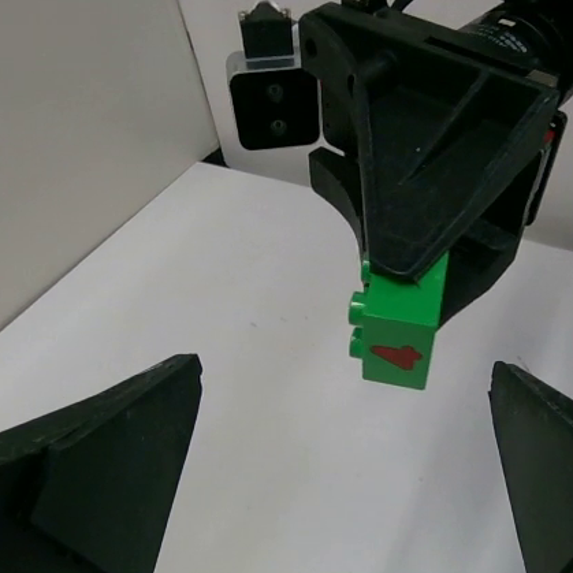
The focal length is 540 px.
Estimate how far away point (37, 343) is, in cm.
66.0
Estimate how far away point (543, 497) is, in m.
0.106
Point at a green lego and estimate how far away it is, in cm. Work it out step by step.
Location: (393, 315)
Edge pixels: (349, 310), (438, 322)
Size in the image = √((438 - 349)² + (322 - 310)²) = 90 px
True size ≈ 2.3 cm
Distance from the camera = focal length · true size / size in the image = 540 · 2.3 / 90 = 13.8 cm
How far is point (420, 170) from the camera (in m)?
0.157
